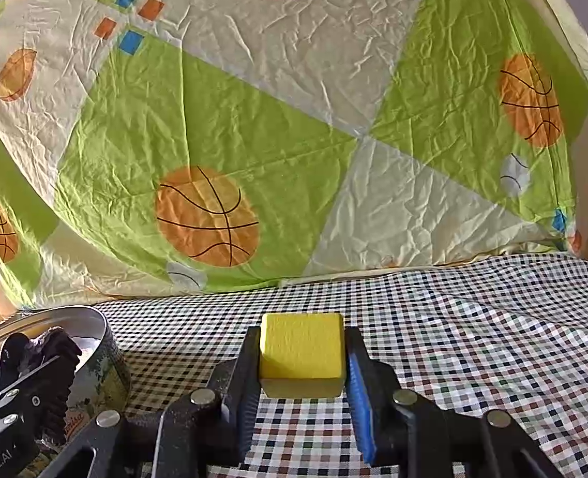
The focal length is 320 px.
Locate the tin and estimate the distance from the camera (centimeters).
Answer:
(90,317), 34.0 centimeters

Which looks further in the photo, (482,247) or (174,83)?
(482,247)

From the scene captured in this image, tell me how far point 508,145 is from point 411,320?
32.2 centimetres

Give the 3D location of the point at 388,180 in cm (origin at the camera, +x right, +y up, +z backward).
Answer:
(13.4, 8.4, -43.2)

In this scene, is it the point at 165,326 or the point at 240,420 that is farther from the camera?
the point at 165,326

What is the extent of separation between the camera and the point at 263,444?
199mm

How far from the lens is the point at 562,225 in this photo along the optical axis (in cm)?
39.8

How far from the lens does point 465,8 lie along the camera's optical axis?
35.6cm

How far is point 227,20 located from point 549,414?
587 millimetres

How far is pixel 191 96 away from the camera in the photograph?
16.19 inches

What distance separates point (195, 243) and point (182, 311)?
105 mm

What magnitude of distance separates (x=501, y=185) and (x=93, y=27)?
0.733 meters

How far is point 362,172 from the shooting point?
43.1cm

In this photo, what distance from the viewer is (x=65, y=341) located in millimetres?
147

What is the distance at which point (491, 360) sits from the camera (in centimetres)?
23.7

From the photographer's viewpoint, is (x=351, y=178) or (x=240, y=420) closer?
(x=240, y=420)

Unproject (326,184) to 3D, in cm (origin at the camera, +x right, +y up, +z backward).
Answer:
(4.5, 7.6, -43.8)

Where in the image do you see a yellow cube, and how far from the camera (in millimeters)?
(302, 353), 102 millimeters

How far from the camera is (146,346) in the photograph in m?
0.366
